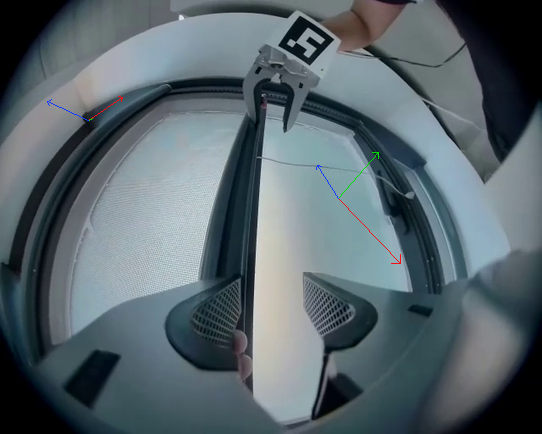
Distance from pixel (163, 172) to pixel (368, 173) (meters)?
About 0.555 m.

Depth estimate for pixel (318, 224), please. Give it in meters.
About 0.219 m.

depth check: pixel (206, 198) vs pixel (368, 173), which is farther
Pixel (368, 173).

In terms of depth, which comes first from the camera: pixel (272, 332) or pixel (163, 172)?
Pixel (272, 332).

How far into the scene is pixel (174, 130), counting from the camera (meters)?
About 0.289 m.

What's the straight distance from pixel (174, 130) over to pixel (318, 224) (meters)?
About 0.472 m.

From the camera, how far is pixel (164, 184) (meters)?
About 0.201 m.

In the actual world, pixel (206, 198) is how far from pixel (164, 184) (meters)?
About 0.100 m.

